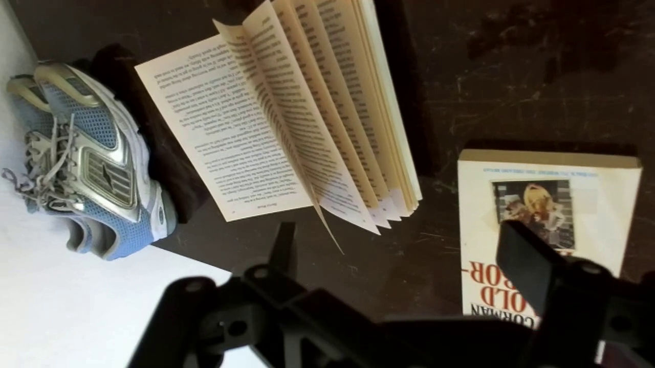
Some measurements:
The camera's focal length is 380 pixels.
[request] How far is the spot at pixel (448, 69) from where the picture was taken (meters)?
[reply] 0.267
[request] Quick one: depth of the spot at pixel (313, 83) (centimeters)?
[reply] 25.3
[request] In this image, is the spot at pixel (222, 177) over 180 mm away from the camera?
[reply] Yes
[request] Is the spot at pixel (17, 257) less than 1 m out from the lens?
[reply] Yes
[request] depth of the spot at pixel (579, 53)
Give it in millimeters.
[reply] 224
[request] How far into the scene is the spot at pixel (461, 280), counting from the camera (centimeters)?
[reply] 36.0
